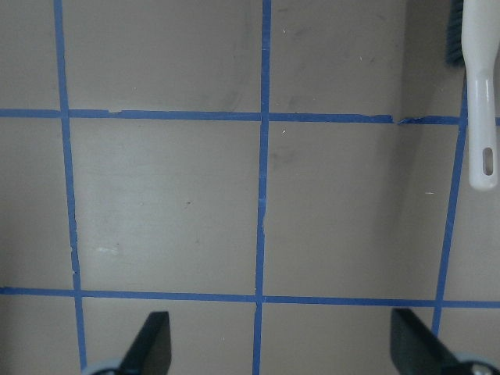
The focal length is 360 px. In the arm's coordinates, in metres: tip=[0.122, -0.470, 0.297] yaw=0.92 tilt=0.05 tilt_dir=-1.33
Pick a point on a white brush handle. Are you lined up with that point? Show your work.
White brush handle: pixel (481, 13)
Spot straight below the gripper: (269, 201)
Offset right in the picture ≈ 0.213 m
Offset up in the picture ≈ 0.201 m
Picture right, in the arm's axes = (cos(yaw), sin(yaw)) = (cos(0.92), sin(0.92)) = (0.606, 0.796)
Picture up, in the arm's axes = (-sin(yaw), cos(yaw)) = (-0.796, 0.606)
Move = offset right × picture right + offset up × picture up = 0.213 × (0.606, 0.796) + 0.201 × (-0.796, 0.606) = (-0.031, 0.291) m
Goal = tip + move = (0.122, -0.470) + (-0.031, 0.291) = (0.091, -0.179) m
Distance to move = √((-0.031)² + 0.291²) = 0.293 m
Lined up (within 0.02 m)? 0.293 ≥ 0.02, so no
